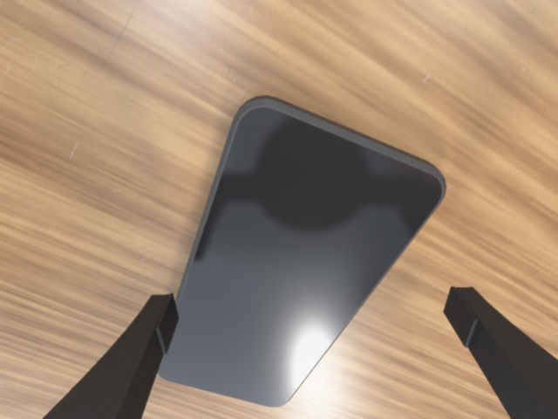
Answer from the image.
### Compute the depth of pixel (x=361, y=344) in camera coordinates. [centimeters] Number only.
15.2

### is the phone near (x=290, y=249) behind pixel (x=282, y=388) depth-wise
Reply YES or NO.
NO.

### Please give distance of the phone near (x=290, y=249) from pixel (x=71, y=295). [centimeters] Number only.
10.5

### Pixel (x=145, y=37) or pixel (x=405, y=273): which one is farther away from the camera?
pixel (x=405, y=273)

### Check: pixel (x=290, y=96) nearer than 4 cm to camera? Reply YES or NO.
NO.

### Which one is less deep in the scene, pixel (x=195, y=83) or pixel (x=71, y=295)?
pixel (x=195, y=83)

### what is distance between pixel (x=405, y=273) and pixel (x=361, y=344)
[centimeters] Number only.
4.7

